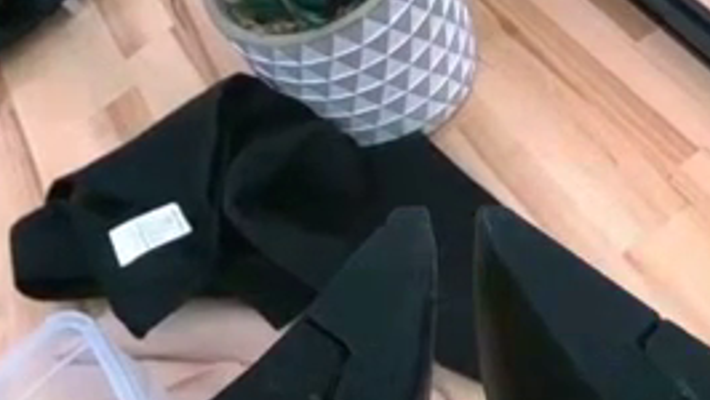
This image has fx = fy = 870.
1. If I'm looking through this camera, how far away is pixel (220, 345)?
506 millimeters
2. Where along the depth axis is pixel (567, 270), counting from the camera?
87 millimeters
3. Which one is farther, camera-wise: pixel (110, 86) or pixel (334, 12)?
pixel (110, 86)
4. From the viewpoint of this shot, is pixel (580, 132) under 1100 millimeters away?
yes
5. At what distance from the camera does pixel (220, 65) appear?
618 millimeters
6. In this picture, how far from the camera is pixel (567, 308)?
79 millimeters
